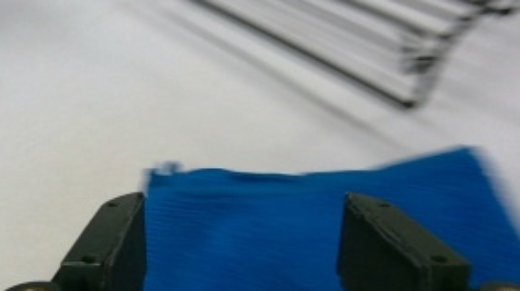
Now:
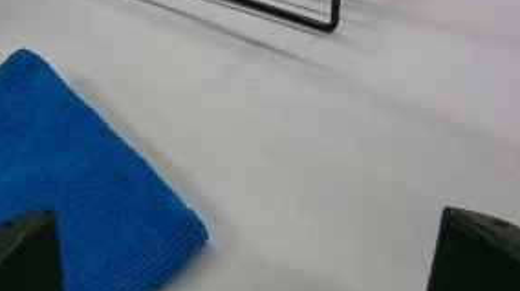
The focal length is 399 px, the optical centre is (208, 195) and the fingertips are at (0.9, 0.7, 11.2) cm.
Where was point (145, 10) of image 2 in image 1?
[226, 59]
